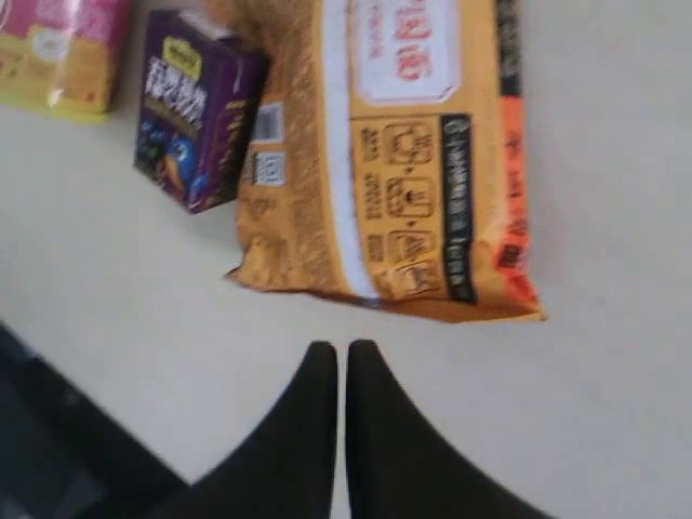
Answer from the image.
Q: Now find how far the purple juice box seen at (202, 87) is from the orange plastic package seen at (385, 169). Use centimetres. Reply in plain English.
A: About 9.4 cm, straight-line.
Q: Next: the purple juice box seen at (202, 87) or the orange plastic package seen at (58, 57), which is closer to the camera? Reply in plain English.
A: I'd say the purple juice box.
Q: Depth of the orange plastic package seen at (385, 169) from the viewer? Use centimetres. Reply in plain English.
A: Roughly 20.6 cm.
